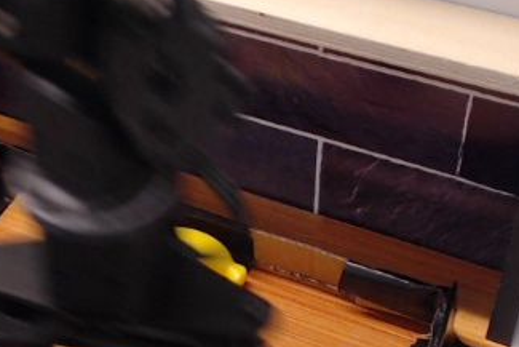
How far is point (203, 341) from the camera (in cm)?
28.8
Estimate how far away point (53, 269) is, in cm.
26.8
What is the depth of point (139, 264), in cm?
26.6
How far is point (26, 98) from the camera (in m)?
0.23
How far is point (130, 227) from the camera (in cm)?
25.0
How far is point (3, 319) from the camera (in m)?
0.29
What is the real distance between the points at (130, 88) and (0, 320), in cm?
10.9
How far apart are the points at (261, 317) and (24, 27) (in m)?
0.12
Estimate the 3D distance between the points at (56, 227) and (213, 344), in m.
0.07
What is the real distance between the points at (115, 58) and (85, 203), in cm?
4.9
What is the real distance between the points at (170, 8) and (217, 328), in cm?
10.1
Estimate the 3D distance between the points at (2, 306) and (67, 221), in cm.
6.8
